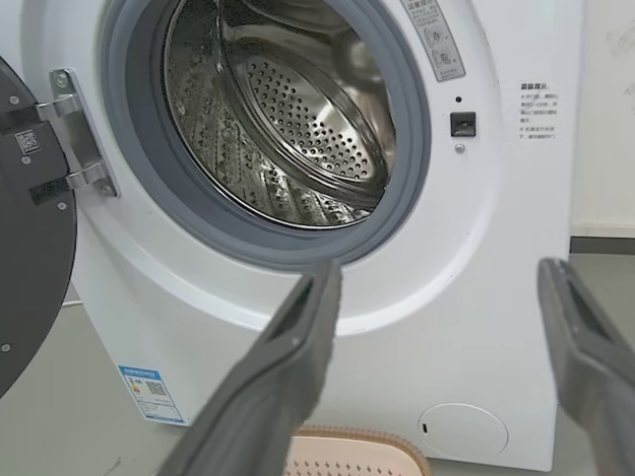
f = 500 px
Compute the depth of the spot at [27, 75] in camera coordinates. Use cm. 57.5 centimeters
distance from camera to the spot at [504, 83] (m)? 0.386 meters
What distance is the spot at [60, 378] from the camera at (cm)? 105.2 centimeters
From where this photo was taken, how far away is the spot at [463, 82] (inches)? 16.5 inches
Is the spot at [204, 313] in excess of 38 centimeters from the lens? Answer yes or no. yes
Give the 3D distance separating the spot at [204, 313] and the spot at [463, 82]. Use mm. 417 millimeters
